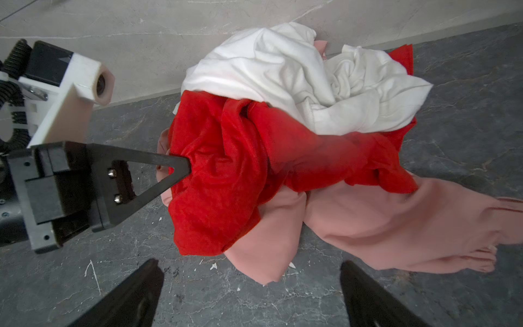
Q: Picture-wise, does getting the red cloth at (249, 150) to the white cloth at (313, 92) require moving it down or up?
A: up
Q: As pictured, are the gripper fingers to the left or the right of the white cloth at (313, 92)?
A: left
